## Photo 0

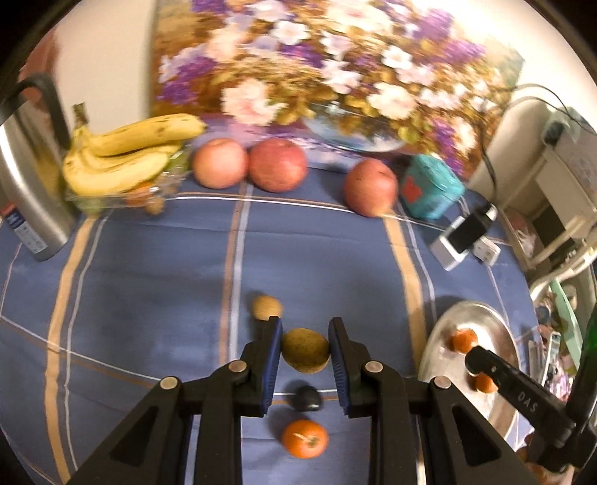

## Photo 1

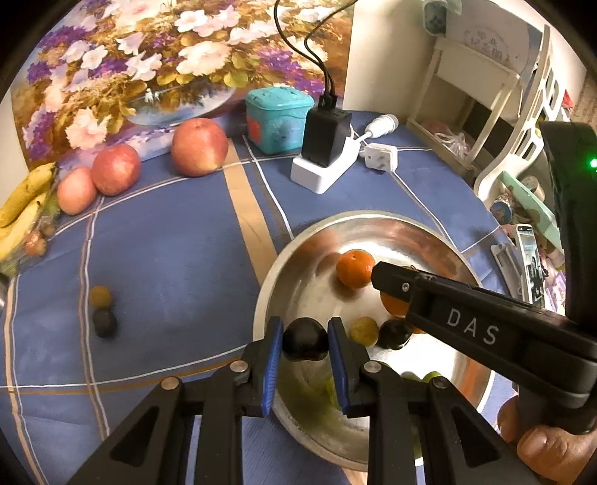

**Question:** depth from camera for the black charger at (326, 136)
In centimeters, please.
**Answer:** 21.5cm

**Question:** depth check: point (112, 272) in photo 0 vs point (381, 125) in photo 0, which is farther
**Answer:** point (381, 125) in photo 0

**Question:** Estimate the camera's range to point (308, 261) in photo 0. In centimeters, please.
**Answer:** 25.2cm

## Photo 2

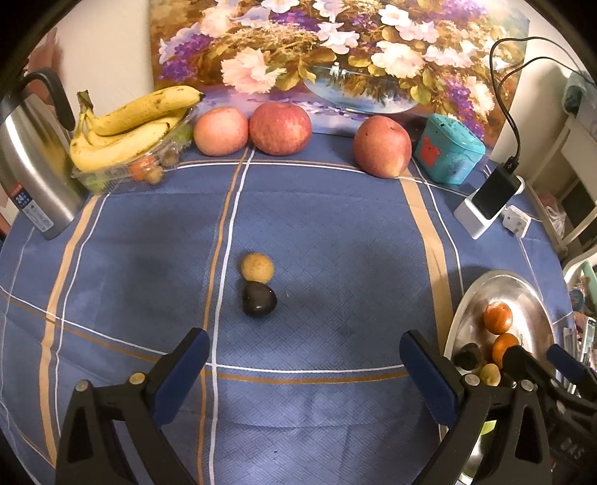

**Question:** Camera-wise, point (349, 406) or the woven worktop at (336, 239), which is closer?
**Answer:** point (349, 406)

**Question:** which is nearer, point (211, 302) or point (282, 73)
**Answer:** point (211, 302)

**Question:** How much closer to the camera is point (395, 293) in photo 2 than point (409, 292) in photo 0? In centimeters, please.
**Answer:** 6.5cm

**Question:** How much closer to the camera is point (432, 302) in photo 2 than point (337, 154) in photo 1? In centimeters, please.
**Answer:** 6.2cm

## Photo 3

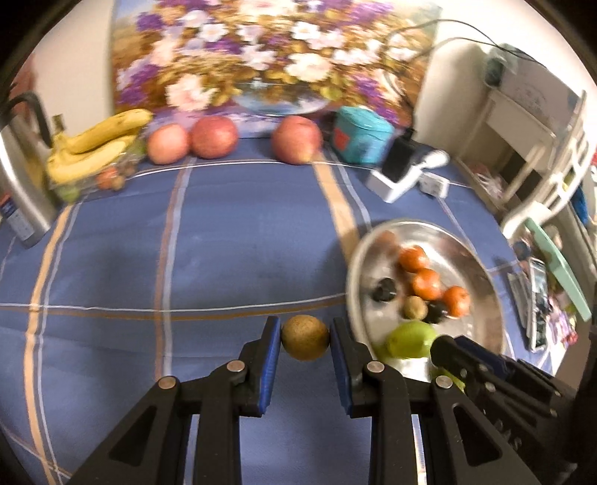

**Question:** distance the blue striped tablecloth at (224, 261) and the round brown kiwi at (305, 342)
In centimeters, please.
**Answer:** 14.6cm

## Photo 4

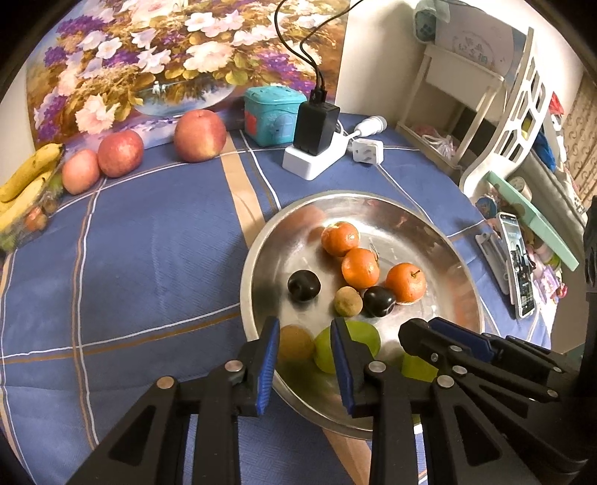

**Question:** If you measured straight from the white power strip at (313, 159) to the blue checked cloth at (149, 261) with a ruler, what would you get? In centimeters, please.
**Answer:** 22.3cm

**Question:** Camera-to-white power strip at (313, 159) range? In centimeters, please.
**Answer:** 26.9cm

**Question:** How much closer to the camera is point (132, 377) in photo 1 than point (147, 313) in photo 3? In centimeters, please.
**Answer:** 4.3cm

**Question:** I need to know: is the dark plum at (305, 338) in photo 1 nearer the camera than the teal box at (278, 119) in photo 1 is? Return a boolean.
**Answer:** true

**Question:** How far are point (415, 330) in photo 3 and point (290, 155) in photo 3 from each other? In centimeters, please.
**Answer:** 27.8cm

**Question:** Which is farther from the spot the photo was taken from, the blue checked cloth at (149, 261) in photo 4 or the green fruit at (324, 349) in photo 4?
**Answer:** the blue checked cloth

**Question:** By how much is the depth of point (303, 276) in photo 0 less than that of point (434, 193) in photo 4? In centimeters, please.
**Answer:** 9.3cm

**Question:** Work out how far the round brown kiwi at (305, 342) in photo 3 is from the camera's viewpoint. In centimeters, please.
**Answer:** 11.1cm

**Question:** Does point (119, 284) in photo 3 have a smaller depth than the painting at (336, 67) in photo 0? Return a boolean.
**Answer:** true

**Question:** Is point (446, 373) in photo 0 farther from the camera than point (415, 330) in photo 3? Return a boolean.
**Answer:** true

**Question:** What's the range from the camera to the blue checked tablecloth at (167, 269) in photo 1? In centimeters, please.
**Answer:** 19.1cm

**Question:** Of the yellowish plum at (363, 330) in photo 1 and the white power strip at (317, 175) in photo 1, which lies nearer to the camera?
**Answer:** the yellowish plum

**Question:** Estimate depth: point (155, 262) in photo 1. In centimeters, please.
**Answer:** 19.2cm

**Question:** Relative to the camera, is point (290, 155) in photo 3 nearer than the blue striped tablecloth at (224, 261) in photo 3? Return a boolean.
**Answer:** false

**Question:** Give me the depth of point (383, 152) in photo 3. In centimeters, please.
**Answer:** 38.6cm

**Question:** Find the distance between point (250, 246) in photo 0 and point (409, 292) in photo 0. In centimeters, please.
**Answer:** 19.5cm

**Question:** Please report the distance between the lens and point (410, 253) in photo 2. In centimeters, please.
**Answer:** 20.9cm

